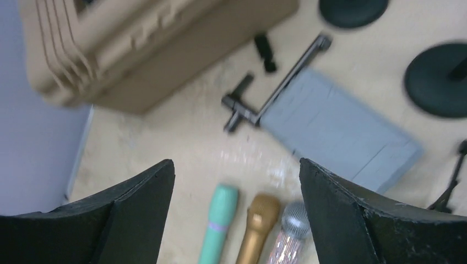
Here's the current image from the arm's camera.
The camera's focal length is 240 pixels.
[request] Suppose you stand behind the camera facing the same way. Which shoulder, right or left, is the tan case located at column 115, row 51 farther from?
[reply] right
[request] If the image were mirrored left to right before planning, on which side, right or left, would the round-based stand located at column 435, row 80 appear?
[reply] left
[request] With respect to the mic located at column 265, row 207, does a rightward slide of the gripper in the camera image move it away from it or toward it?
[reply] toward it
